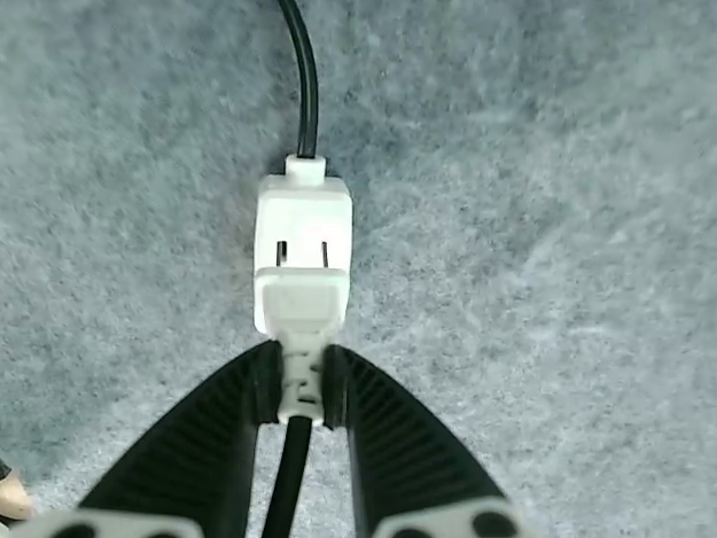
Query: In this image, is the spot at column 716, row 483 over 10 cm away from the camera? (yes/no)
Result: yes
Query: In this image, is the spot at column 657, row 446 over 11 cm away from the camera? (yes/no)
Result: yes
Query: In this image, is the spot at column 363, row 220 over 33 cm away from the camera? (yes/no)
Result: no
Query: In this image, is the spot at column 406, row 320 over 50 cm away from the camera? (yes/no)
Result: no
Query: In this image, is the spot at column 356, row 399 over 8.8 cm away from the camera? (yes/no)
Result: yes
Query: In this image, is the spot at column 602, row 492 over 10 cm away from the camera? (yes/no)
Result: yes
